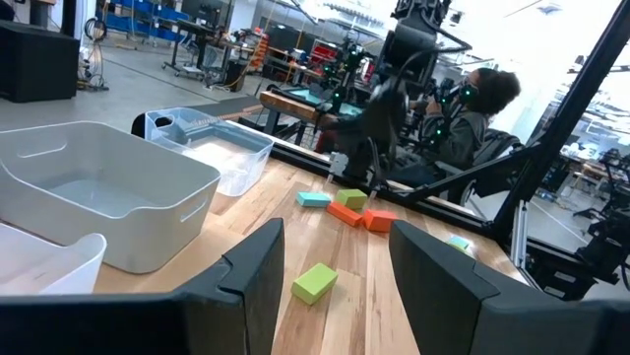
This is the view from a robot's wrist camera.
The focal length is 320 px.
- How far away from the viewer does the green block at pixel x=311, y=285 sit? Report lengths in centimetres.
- Approximately 35.1cm.
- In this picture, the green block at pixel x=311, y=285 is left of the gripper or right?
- Left.
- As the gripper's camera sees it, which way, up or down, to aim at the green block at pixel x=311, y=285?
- Move down in the image.
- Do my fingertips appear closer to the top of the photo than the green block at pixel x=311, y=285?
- Yes.
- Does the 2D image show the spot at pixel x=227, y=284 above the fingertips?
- No.
